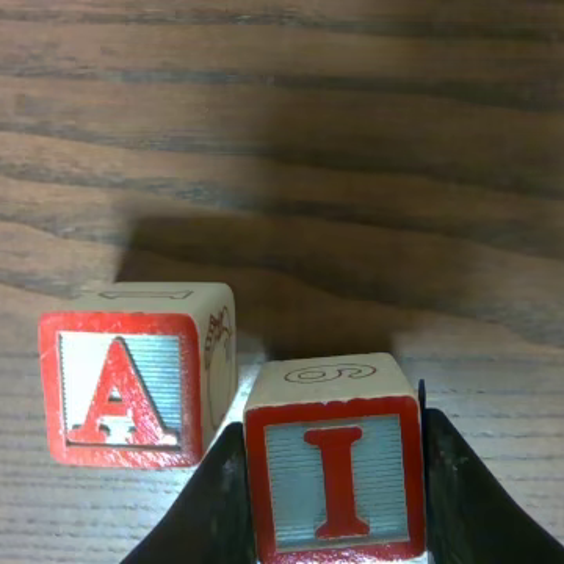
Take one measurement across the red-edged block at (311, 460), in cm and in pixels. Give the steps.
True size ~ 2.9 cm
Edges: (248, 464), (422, 455)
Apparent size = sqrt((422 - 248)**2 + (464 - 455)**2) = 174 px
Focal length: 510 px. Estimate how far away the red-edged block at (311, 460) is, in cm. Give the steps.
Depth = focal length * true size / apparent size = 510 * 2.9 / 174 = 8.5 cm
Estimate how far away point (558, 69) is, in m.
0.108
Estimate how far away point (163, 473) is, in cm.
12.8
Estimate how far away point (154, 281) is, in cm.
12.0
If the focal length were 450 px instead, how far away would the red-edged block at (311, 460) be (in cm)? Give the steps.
Depth = focal length * true size / apparent size = 450 * 2.9 / 174 = 7.5 cm
